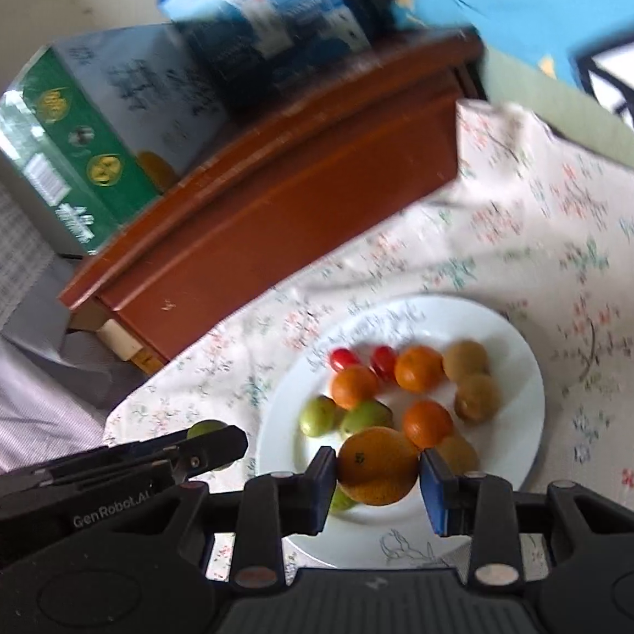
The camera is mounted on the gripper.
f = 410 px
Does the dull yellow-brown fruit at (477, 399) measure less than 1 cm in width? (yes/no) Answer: No
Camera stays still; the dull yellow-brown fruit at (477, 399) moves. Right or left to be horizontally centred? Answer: Left
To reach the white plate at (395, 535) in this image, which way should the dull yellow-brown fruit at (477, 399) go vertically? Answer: Down
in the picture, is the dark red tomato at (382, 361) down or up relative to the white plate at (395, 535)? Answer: Up
